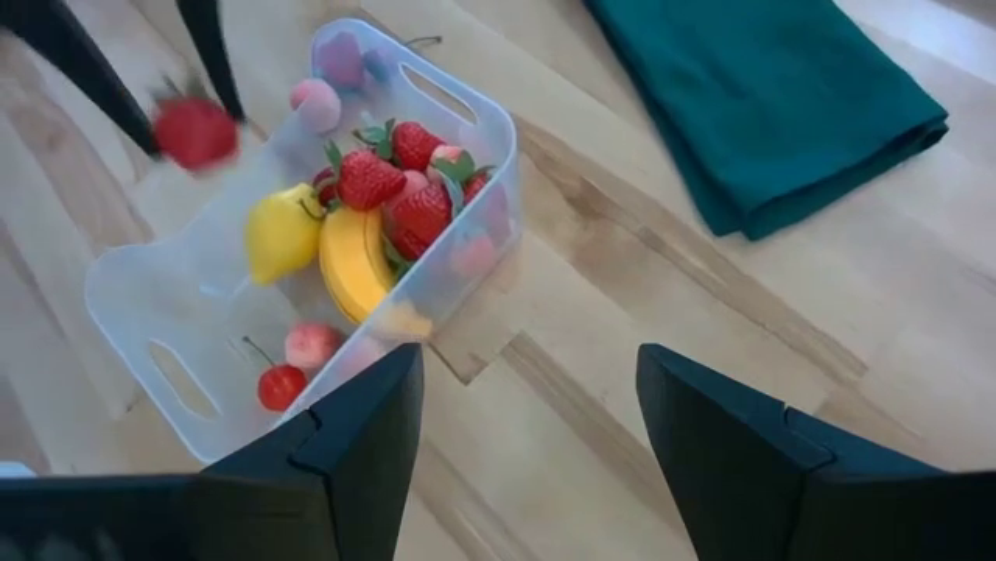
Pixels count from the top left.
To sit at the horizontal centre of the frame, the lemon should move right.
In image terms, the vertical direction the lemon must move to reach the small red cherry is down.
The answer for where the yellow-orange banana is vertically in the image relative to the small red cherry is up.
